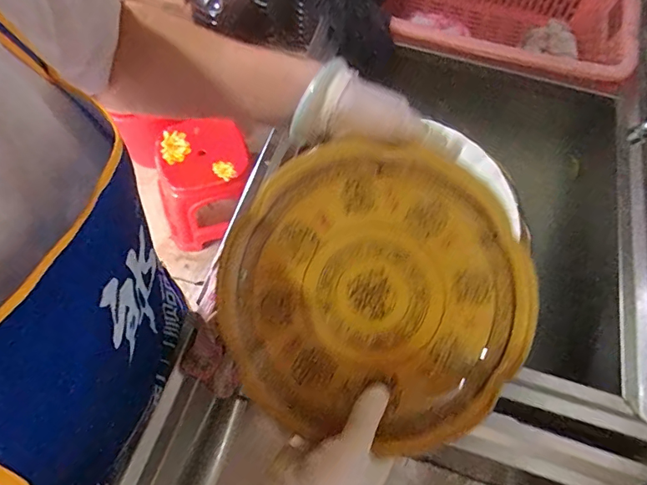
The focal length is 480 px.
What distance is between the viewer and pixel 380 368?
1.298 ft

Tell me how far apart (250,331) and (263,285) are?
40 millimetres

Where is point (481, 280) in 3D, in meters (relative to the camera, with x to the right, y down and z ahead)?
(0.130, 0.032, 0.393)

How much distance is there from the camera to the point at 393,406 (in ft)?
1.266

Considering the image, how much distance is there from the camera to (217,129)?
1365mm

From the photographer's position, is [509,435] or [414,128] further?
[509,435]

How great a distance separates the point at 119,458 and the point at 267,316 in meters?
0.185

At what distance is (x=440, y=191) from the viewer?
38.9cm

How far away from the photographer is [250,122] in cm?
138.9

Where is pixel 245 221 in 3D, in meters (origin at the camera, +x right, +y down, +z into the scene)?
(-0.065, -0.017, 0.393)

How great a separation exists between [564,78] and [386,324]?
52.6 centimetres

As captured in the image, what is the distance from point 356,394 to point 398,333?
0.061m

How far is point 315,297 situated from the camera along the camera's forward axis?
1.326 ft

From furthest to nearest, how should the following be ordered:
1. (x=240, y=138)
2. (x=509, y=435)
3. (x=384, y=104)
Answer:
(x=240, y=138)
(x=509, y=435)
(x=384, y=104)

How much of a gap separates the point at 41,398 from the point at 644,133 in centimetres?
62.1

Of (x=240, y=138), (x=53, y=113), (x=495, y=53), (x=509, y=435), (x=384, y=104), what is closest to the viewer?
(x=53, y=113)

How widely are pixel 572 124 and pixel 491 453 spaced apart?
51.8cm

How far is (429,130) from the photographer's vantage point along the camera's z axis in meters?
0.385

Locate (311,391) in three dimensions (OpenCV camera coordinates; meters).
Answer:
(-0.009, 0.121, 0.385)

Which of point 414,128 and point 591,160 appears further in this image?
point 591,160

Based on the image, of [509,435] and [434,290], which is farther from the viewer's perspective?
[509,435]

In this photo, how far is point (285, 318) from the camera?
401mm

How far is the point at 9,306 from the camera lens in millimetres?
202
